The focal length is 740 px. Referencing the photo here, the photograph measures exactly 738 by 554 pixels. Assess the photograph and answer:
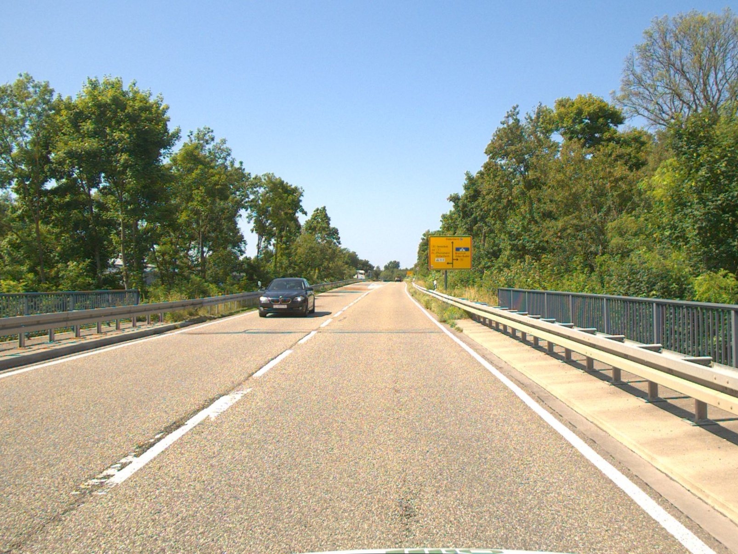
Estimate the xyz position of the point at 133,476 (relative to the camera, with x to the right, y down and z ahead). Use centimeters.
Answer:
(-175, 141, 564)

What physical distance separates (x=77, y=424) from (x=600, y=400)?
220 inches

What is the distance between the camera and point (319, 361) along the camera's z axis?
12948mm

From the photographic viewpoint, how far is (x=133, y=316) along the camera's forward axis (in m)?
21.7

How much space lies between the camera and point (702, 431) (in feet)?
21.6

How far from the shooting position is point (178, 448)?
649cm

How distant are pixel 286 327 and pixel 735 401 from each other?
1722 centimetres

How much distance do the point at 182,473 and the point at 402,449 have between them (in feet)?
6.01

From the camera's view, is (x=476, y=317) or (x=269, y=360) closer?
(x=269, y=360)

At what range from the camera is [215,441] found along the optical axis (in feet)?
22.4

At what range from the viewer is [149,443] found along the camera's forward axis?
22.2 ft

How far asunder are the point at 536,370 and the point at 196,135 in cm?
5271

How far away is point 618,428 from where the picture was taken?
7.09 m

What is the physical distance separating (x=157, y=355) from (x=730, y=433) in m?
10.6

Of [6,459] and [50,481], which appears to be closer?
[50,481]

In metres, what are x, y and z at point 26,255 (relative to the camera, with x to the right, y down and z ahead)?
(-18.02, -1.10, 40.11)

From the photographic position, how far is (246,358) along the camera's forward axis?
1361 centimetres

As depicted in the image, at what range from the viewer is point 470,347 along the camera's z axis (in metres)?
15.6

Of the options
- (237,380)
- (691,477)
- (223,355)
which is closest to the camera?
(691,477)

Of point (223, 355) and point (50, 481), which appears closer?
point (50, 481)

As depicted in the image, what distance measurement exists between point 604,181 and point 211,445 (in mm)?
31633

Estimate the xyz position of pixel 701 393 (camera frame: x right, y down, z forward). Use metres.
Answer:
(2.87, 0.96, 6.29)

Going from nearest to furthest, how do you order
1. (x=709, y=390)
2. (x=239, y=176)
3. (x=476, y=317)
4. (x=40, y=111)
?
(x=709, y=390), (x=476, y=317), (x=40, y=111), (x=239, y=176)
